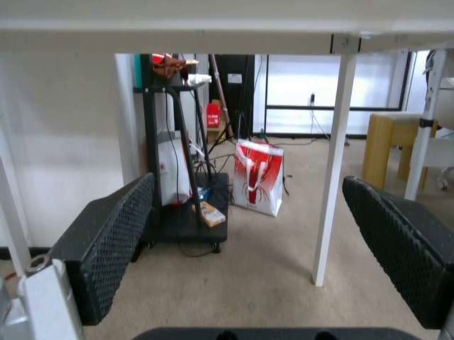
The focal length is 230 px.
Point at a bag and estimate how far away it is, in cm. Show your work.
Location: (257, 177)
Edge pixels: (234, 176), (282, 179)
Size in the image = sqrt((282 - 234)^2 + (179 - 176)^2) = 48 px
Physical size: about 28.8 cm
Depth = focal length * physical size / size in the image = 230 * 28.8 / 48 = 138.0 cm
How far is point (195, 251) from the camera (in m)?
1.109
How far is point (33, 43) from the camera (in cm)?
70.2
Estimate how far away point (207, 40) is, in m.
0.685
